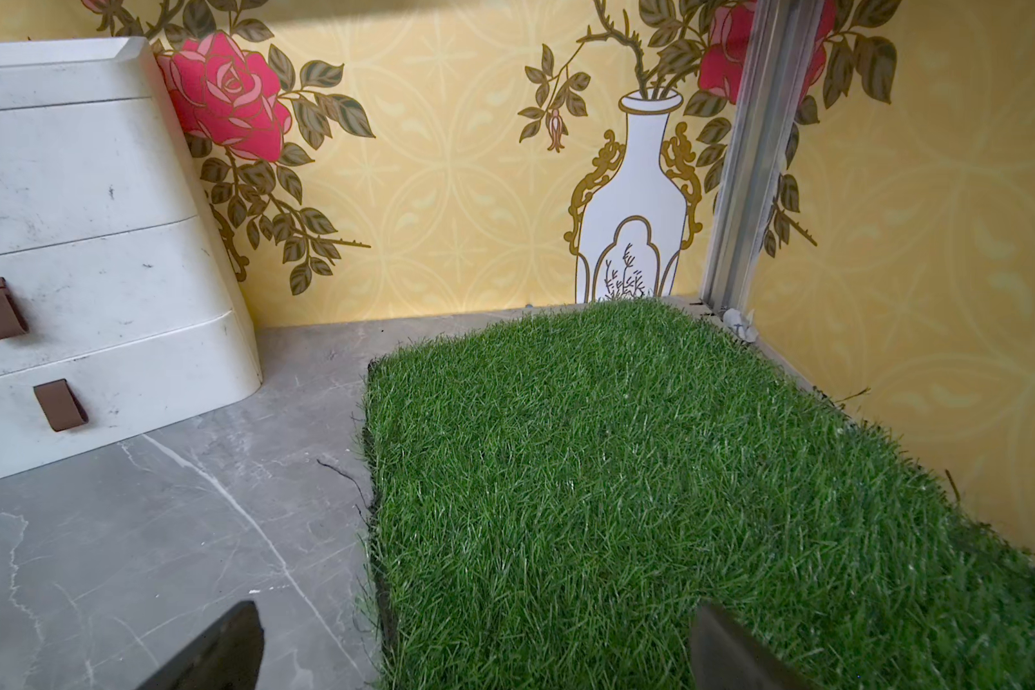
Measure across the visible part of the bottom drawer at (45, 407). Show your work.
True span ~ 7.5 cm
Opposite edges: (35, 368), (59, 458)
Apparent span = sqrt((59 - 35)**2 + (458 - 368)**2) = 93 px
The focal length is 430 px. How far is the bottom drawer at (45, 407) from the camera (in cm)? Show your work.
Depth = focal length * true span / apparent span = 430 * 7.5 / 93 = 34.7 cm
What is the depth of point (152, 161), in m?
0.323
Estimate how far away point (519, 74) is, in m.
0.438
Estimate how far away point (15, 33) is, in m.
0.392
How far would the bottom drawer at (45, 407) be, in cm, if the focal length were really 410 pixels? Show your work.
Depth = focal length * true span / apparent span = 410 * 7.5 / 93 = 33.1 cm
